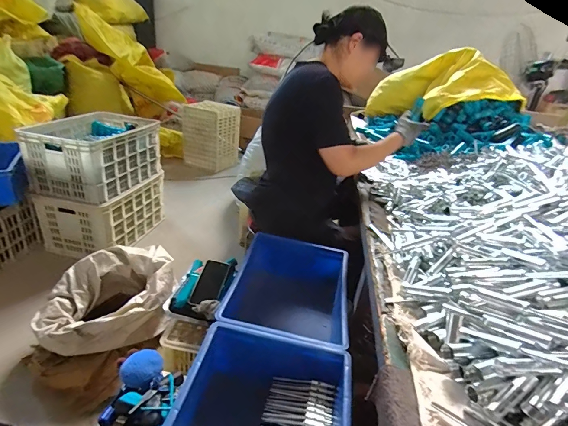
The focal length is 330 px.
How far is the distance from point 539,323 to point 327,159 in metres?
0.71

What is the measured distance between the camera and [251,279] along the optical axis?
100.5 centimetres

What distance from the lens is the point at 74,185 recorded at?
4.085 feet

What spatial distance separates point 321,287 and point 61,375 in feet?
2.56

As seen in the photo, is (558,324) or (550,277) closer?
(558,324)

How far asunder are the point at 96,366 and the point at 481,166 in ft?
3.99

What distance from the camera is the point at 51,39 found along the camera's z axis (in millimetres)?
1977

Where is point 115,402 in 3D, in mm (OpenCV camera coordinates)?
(-321, 360, 633)

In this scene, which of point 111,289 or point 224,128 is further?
point 224,128

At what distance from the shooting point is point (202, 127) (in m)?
2.43

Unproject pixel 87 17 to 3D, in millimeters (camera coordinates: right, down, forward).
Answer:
(-1300, -1294, 2205)

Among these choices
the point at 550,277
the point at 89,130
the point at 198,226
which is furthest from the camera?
the point at 198,226

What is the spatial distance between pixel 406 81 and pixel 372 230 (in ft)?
4.38

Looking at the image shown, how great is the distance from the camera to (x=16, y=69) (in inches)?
63.46

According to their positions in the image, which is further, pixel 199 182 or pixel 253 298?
pixel 199 182

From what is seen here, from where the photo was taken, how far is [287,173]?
4.429 ft

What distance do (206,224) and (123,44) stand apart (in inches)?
63.60

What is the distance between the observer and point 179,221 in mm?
1833

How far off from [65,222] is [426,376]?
4.597ft

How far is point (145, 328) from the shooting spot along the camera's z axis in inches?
38.67

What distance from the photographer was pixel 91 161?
121.0 centimetres

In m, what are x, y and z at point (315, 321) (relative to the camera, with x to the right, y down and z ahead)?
(0.089, 0.304, 0.929)

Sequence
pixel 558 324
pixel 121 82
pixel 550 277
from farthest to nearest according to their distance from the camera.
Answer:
pixel 121 82 > pixel 550 277 > pixel 558 324
